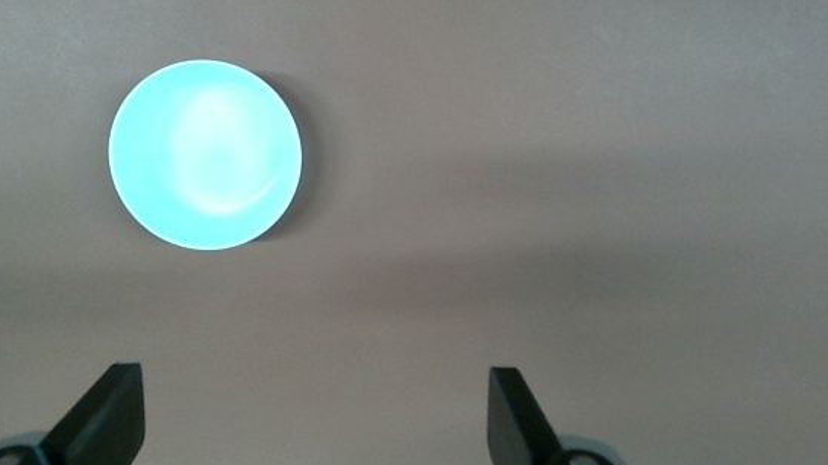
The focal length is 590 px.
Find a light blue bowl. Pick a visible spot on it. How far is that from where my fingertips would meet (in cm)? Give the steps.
Where the fingertips would meet: pixel (321, 380), depth ≈ 16.4 cm
Light blue bowl: pixel (207, 149), depth ≈ 40.2 cm
Ahead = object depth − fingertip depth = 40.2 − 16.4 = 23.8 cm
Right of the fingertips ≈ -9.4 cm
Down from the fingertips ≈ -7.2 cm
Straight-line distance = √(ahead² + right² + down²) = √(23.8² + (-9.4)² + (-7.2)²) = 26.6 cm
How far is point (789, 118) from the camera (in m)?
0.42
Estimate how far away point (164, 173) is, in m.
0.40
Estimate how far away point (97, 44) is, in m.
0.40
